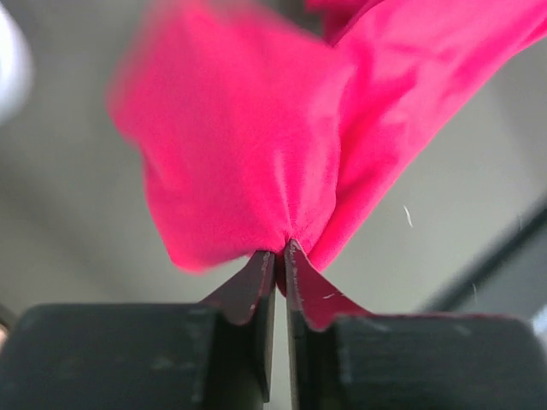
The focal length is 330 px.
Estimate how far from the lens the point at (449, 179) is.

Roughly 393mm

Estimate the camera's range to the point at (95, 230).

Roughly 302mm

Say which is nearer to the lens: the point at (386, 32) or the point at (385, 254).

The point at (386, 32)

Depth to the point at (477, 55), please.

Roughly 266mm

